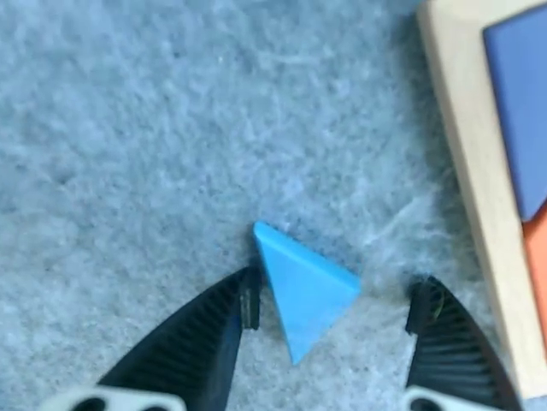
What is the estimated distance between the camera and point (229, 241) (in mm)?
111

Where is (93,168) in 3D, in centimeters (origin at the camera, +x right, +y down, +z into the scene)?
(-5.0, -1.0, 10.2)

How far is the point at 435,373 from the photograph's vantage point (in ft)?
0.27

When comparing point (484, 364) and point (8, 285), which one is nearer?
point (484, 364)

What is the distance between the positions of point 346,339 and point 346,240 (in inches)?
1.44

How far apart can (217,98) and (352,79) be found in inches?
1.30

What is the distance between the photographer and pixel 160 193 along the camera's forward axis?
0.10 metres

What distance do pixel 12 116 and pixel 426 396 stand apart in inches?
4.52

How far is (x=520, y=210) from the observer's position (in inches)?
3.75

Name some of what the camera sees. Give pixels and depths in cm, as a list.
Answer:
- blue triangle [304,287]: 10.6 cm
- grey carpet [128,128]: 9.7 cm
- square wooden tray [458,163]: 9.5 cm

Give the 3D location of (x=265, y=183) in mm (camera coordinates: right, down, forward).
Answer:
(-5, -6, 103)

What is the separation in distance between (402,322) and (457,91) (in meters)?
0.07

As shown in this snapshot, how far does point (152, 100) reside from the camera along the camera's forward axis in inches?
3.71

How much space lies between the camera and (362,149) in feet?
0.33

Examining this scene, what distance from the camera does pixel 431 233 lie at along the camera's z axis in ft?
0.36

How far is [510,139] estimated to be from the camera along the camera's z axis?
0.09 metres

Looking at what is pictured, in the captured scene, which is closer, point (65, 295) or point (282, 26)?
point (282, 26)
